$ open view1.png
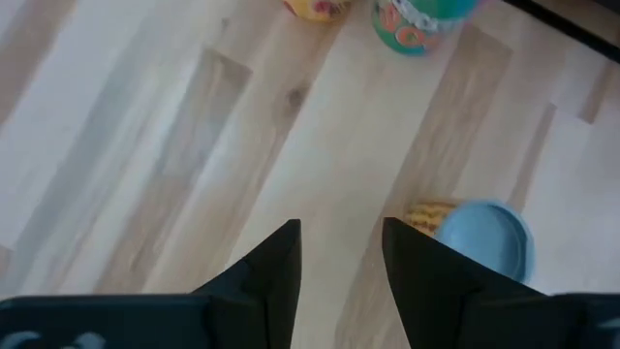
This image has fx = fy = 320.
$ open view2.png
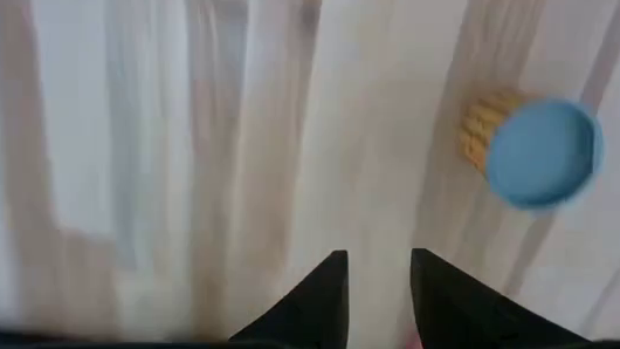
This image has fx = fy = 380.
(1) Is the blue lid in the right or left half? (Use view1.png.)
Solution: right
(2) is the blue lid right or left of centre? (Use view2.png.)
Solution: right
